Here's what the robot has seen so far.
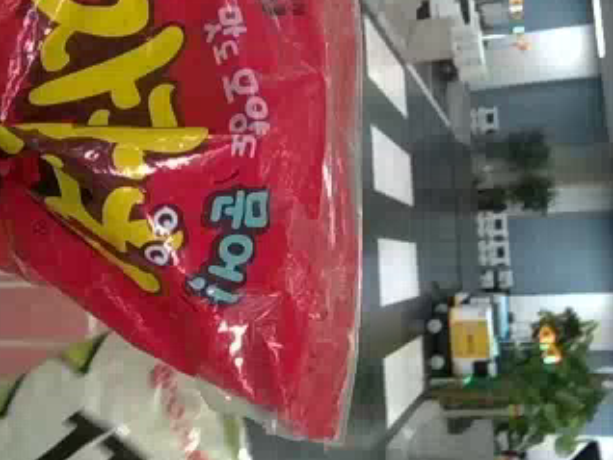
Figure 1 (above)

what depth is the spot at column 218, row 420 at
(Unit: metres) Close to 0.318 m.
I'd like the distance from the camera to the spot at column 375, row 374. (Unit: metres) I'd estimate 5.382 m.
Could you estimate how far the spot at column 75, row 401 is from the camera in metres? 0.300 m, roughly.
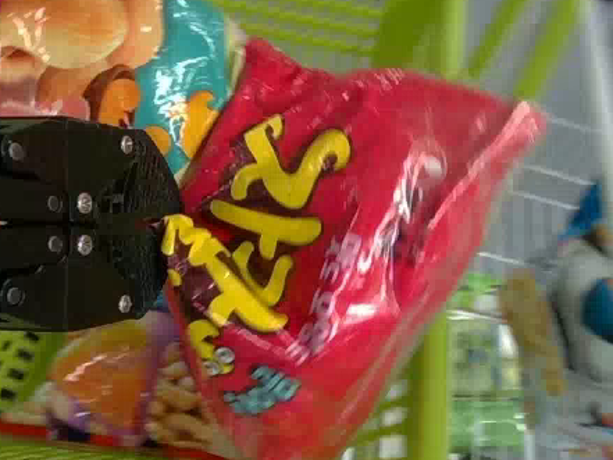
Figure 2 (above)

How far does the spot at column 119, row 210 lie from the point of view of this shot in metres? Estimated at 0.152 m.
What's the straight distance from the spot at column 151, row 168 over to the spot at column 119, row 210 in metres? Best guess: 0.019 m.
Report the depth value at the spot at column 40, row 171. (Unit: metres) Estimated at 0.127 m.
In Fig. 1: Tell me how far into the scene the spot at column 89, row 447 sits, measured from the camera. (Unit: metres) Looks like 0.292 m.
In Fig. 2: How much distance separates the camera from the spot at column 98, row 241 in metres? The camera is 0.144 m from the spot at column 98, row 241.
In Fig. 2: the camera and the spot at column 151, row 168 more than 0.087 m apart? Yes
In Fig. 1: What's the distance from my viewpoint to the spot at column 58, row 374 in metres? 0.306 m, roughly.
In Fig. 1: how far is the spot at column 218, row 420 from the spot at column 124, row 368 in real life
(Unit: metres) Just about 0.044 m.
